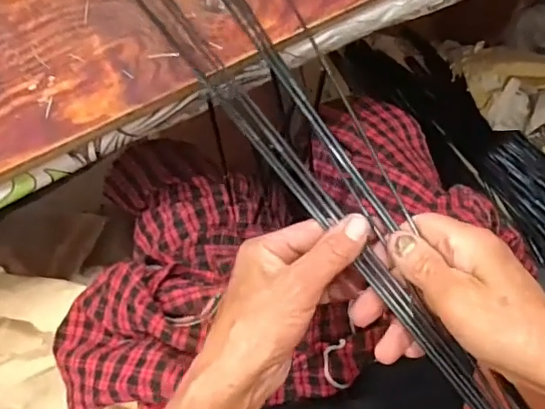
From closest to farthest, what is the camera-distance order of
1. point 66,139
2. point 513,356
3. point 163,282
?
point 513,356 → point 66,139 → point 163,282

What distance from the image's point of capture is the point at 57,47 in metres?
0.431

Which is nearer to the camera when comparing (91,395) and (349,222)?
(349,222)

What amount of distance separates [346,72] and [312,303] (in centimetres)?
102.1

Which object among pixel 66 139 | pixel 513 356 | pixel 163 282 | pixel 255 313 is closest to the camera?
pixel 513 356

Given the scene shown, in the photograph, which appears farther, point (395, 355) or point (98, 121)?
point (98, 121)

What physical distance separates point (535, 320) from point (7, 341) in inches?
27.66

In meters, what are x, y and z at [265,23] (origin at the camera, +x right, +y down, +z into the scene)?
(-0.004, -0.137, 0.403)

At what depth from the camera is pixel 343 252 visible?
1.068 feet

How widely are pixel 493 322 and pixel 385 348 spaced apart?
7.8cm

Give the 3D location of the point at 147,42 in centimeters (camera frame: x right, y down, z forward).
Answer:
(-9.2, -12.3, 41.8)

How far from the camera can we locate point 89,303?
54.1 cm

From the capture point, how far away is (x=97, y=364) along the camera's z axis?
0.514 meters

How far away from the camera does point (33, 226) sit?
759 mm

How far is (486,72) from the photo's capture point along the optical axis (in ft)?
3.312

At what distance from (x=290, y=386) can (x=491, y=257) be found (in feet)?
0.795

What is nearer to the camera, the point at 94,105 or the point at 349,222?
the point at 349,222

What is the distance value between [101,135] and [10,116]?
63 millimetres

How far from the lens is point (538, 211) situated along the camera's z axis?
104.3 cm

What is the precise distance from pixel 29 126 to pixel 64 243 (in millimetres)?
388

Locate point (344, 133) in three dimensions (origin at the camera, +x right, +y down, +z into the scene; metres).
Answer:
(0.083, -0.081, 0.602)

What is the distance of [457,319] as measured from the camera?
281 millimetres

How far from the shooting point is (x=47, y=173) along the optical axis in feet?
1.450
